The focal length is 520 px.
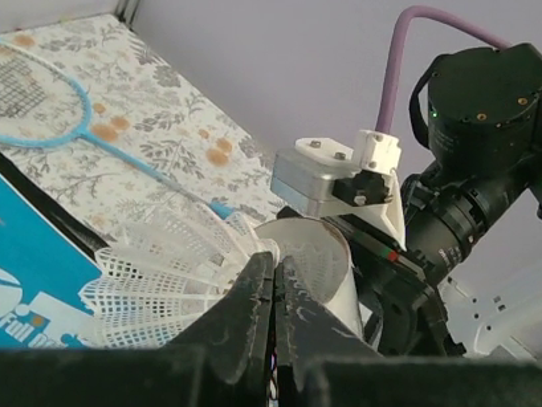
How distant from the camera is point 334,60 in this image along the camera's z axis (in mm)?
869

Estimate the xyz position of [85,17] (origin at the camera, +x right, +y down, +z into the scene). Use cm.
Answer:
(-33.8, -33.8, 93.7)

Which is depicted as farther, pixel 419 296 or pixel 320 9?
pixel 320 9

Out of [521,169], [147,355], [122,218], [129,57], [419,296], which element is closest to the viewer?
[147,355]

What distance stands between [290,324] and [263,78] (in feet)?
2.921

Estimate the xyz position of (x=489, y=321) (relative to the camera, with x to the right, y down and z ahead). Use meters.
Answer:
(0.244, 0.132, 0.573)

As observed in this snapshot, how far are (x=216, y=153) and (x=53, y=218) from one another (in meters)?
0.311

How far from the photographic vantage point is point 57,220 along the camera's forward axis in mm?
613

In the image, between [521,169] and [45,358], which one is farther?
[521,169]

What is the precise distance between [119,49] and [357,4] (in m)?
0.418

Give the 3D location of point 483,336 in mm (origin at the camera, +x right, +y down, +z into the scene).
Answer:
(238, 149, 576)

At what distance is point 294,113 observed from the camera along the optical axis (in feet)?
3.099

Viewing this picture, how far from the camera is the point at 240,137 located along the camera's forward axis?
3.007ft

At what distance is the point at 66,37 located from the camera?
861 mm

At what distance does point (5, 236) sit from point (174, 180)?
0.846 ft

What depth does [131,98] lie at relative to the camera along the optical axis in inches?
33.00

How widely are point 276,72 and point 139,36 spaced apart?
30.6 cm

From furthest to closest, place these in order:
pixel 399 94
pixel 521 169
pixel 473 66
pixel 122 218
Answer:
pixel 399 94 > pixel 122 218 > pixel 521 169 > pixel 473 66

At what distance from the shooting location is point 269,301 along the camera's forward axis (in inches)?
4.16

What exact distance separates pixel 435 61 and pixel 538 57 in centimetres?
5.3

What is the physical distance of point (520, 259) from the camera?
0.874m

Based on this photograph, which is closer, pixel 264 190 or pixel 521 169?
pixel 521 169

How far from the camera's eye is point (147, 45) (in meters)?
0.965
